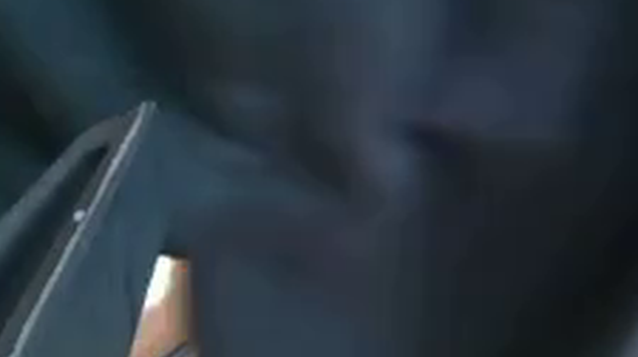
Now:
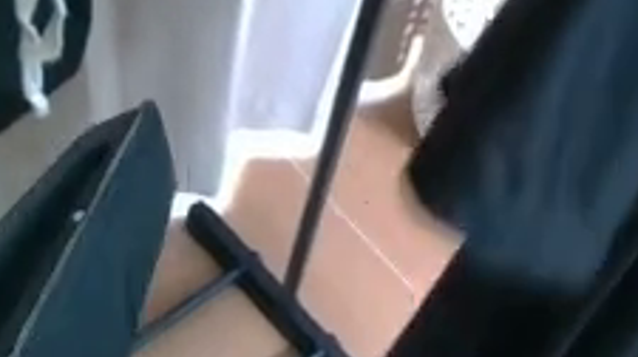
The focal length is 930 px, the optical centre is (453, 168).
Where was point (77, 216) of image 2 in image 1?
on the gripper
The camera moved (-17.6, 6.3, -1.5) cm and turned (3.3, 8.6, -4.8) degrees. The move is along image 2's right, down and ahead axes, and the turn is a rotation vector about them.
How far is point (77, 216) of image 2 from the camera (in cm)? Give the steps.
In image 1: it moves with the camera, so can't triangulate
Depth by eye ≈ 13.5 cm
